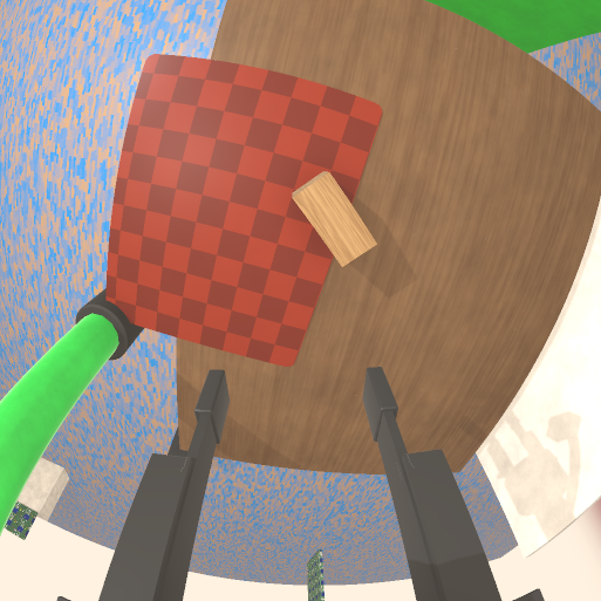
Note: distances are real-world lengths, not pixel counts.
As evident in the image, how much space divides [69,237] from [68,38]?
0.915 metres

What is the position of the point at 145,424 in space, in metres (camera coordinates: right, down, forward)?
(-0.882, 0.710, 1.545)

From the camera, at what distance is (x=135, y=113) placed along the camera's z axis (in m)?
0.276

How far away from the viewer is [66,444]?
5.537 feet

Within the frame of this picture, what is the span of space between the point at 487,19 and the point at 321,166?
610 millimetres

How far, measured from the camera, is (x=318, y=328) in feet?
1.295

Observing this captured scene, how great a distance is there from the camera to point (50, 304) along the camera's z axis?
1.224 m

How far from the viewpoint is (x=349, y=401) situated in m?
0.447

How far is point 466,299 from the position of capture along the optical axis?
38.2 cm

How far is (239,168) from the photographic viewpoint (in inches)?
12.23

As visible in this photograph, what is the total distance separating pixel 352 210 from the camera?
0.277m

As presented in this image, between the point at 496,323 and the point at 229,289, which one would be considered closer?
the point at 229,289

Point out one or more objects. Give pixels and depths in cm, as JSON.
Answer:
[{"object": "block", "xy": [334, 218], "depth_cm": 28.0}]

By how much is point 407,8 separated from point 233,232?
0.340m

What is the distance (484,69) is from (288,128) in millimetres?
255

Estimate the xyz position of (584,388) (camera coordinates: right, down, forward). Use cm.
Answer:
(50.3, 15.3, 37.9)

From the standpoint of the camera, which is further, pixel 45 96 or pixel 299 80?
pixel 45 96

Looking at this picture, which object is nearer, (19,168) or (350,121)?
(350,121)
